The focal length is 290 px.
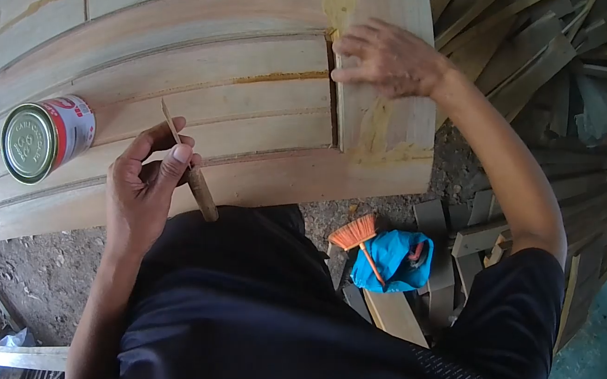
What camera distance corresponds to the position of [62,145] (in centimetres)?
25.6

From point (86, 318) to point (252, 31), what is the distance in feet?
1.363

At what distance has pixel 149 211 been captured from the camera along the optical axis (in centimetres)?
23.4

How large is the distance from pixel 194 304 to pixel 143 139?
0.169 metres

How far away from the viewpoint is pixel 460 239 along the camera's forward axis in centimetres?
139.0

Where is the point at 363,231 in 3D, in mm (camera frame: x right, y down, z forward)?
(325, 220, 1507)

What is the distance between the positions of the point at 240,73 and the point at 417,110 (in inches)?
10.88

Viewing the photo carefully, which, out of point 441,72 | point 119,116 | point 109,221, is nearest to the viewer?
point 109,221

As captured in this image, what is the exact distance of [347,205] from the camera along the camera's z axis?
150.3 centimetres

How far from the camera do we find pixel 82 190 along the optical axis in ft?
1.205

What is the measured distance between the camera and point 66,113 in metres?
0.263

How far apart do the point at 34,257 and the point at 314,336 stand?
6.492 ft

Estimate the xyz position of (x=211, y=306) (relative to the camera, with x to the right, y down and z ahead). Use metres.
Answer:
(-0.083, 0.108, 0.237)

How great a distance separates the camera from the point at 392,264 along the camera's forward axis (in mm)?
1430

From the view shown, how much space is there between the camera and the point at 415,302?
161.1cm

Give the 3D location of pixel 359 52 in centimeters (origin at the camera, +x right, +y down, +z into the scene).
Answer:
(7.2, -16.7, 31.4)

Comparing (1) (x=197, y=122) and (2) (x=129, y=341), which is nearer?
(2) (x=129, y=341)

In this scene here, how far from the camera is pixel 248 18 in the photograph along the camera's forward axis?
0.331m

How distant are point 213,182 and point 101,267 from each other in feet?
0.695

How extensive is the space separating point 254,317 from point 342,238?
1.309 meters

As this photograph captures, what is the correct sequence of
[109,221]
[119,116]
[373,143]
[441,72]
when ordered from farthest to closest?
[373,143]
[119,116]
[441,72]
[109,221]

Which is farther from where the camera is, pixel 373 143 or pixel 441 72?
pixel 373 143

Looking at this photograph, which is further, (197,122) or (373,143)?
(373,143)
